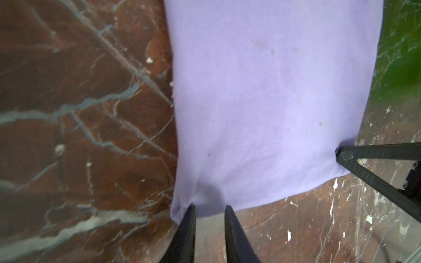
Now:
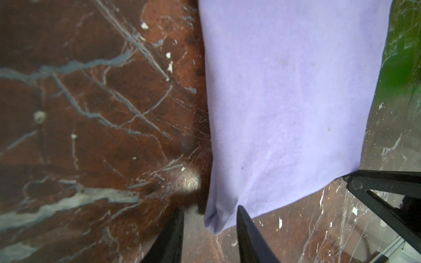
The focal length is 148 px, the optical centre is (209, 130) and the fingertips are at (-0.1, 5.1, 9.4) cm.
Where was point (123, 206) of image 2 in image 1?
[134, 226]
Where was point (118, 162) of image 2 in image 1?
[128, 185]
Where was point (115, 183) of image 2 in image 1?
[126, 205]
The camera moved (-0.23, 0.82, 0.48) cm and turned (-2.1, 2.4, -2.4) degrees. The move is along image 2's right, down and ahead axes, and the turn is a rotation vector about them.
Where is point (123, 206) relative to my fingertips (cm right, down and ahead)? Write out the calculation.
Same point in image 1: (134, 226)
Lens distortion: small, but non-square pixels can throw off triangulation
Depth ≈ 8.1 cm
Right of the camera ≈ -4.7 cm
Down from the camera ≈ 3.9 cm
From the fingertips = (right, down, depth) − fingertips = (-4.7, 3.9, 8.1) − (-0.1, 5.1, 9.4) = (-4.6, -1.2, -1.3) cm
Between the fingers? maybe
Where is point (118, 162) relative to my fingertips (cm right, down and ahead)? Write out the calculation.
Same point in image 1: (128, 185)
Lens distortion: small, but non-square pixels can throw off triangulation
Depth ≈ 7.7 cm
Right of the camera ≈ -4.8 cm
Down from the camera ≈ 1.5 cm
From the fingertips = (right, down, depth) − fingertips = (-4.8, 1.5, 7.7) − (-0.1, 5.1, 9.4) = (-4.7, -3.6, -1.7) cm
Between the fingers? no
